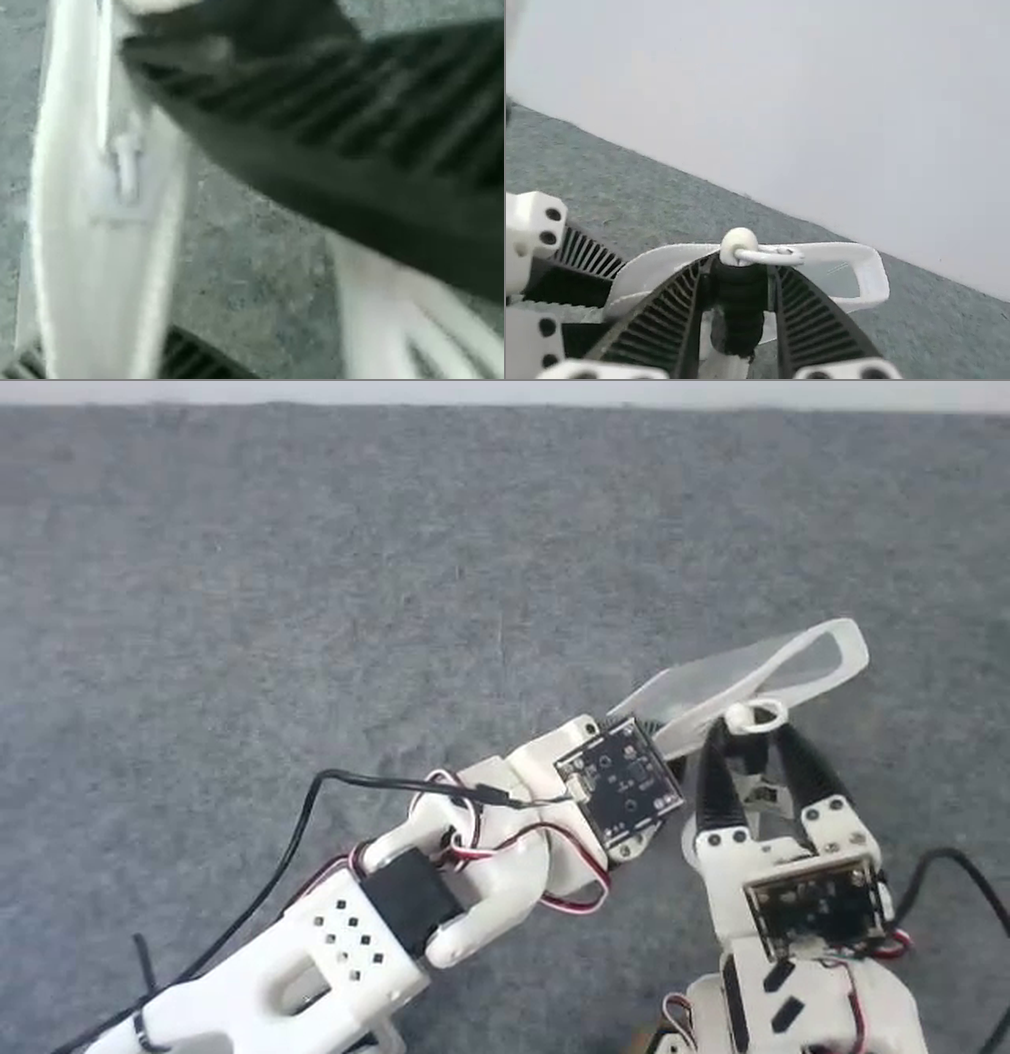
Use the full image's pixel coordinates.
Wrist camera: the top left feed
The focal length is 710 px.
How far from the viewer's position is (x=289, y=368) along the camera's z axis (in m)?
0.269

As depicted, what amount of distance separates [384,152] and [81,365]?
61mm

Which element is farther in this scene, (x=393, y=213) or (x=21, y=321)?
(x=21, y=321)

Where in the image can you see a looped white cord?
[376,335]

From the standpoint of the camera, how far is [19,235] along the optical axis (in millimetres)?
323

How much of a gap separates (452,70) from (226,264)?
0.240m

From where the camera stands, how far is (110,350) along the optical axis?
0.347 feet

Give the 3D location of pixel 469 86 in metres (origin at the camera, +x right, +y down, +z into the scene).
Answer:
(0.018, -0.009, 0.063)

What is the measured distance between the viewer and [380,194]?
0.062m

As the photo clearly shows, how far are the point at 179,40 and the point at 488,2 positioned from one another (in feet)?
1.013

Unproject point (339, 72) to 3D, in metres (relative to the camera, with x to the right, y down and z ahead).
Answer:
(0.008, -0.011, 0.071)

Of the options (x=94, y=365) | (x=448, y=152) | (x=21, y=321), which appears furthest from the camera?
(x=21, y=321)

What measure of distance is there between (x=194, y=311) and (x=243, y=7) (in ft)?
0.693

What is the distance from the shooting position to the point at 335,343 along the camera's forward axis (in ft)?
0.893

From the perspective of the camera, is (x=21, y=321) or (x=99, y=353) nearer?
(x=99, y=353)

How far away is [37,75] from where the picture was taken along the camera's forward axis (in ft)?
1.277

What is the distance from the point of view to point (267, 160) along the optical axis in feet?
0.230

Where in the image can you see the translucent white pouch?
(97, 192)

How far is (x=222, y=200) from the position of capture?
1.042ft
